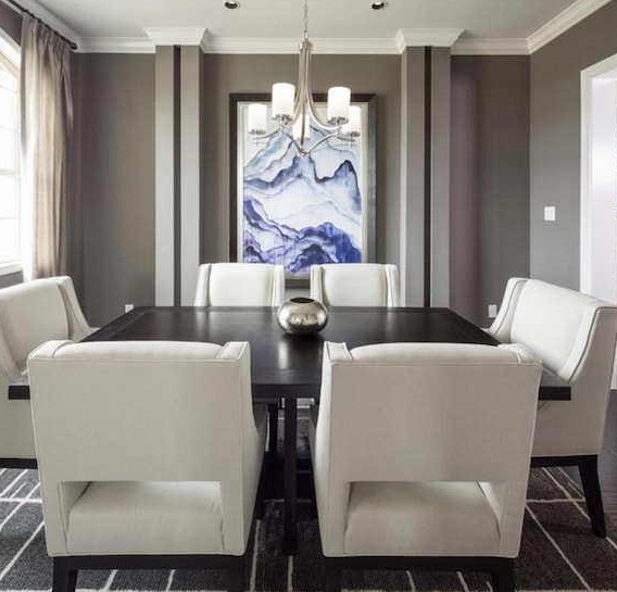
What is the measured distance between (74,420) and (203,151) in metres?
3.66

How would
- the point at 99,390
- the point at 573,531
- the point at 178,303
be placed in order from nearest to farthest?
the point at 99,390, the point at 573,531, the point at 178,303

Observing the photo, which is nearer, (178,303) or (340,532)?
(340,532)

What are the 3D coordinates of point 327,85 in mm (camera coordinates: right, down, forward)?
(158, -1755, 4583)

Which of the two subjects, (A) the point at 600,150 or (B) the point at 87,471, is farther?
(A) the point at 600,150

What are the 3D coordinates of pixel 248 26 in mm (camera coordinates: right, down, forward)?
(-462, -2063, 4200)

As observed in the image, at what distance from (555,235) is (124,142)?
359 centimetres

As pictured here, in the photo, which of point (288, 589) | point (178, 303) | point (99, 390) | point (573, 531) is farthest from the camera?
point (178, 303)

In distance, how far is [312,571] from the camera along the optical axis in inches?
71.4

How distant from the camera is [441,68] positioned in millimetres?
4401

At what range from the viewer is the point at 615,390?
3815 millimetres

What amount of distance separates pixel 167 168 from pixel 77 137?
875 mm

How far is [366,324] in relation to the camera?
246cm

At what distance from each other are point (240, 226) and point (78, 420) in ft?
11.4

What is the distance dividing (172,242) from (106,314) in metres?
0.92

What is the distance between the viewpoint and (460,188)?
472 centimetres

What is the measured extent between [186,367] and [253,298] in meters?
1.90

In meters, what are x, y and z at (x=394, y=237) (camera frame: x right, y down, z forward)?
(0.73, -0.50, 4.69)

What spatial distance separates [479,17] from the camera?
407cm

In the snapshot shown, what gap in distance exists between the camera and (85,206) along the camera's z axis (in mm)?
4642

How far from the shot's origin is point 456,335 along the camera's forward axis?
7.28ft

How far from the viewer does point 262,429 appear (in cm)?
188

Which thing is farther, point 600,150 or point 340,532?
point 600,150
